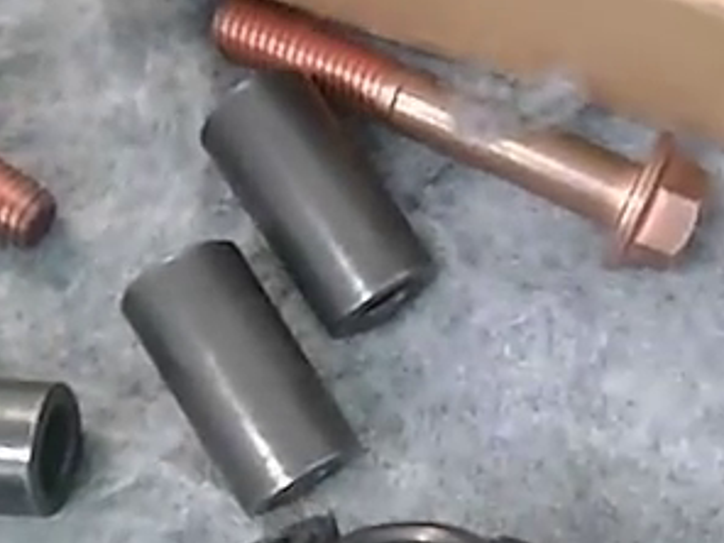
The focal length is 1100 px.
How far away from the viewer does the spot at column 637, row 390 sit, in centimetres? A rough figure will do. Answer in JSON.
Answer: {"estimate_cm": 16}
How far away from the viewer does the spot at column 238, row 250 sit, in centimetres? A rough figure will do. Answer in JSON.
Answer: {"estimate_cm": 15}
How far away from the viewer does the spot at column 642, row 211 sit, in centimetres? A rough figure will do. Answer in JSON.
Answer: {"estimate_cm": 15}
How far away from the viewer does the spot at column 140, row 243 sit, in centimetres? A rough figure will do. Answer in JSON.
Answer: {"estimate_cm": 17}
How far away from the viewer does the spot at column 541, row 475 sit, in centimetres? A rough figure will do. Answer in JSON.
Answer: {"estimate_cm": 15}
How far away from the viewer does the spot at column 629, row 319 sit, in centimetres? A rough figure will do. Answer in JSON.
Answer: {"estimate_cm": 16}
